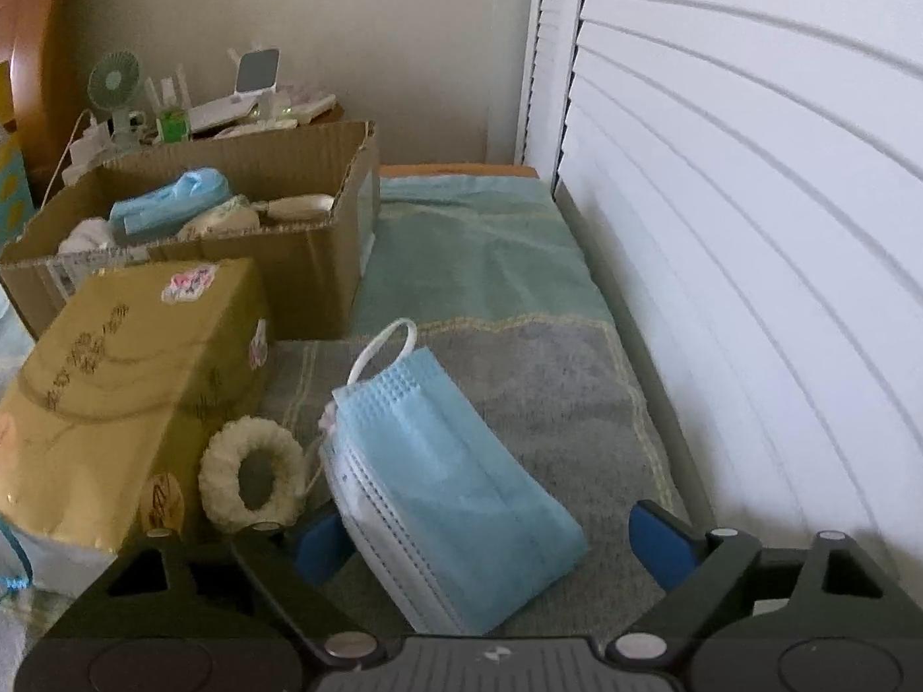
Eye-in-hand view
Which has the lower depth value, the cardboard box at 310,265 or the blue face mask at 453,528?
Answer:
the blue face mask
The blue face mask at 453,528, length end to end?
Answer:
8.5 centimetres
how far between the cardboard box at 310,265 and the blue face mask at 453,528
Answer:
12.9 centimetres
